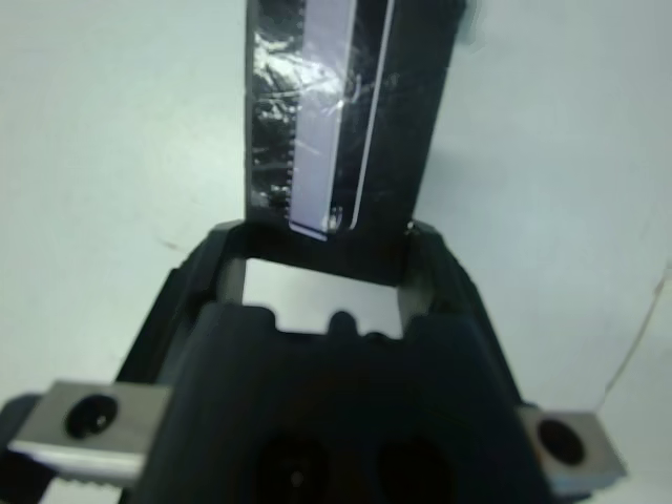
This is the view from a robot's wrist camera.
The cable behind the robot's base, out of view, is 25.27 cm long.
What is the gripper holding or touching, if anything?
A flat, glossy black item with a pale stripe

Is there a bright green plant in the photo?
No, there isn't.

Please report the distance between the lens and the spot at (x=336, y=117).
9.0 centimetres.

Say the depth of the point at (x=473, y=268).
16.9 centimetres.

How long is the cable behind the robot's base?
The cable behind the robot's base is 25.27 cm long.

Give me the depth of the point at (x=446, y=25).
7.9 centimetres.

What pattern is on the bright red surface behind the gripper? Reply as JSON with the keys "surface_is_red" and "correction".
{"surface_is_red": false, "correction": "The surface behind the gripper is whitish, not bright red."}

